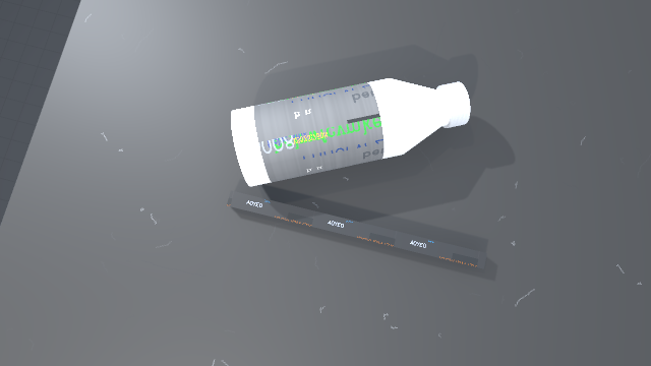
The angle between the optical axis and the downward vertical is 7°.
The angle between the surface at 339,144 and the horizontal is 36°.
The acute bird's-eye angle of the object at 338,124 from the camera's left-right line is 12°.
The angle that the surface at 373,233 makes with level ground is 0°.
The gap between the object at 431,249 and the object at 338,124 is 1 cm.
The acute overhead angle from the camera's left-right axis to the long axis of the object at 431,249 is 14°.
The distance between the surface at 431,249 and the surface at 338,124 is 11 cm.
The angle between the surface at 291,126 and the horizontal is 2°.
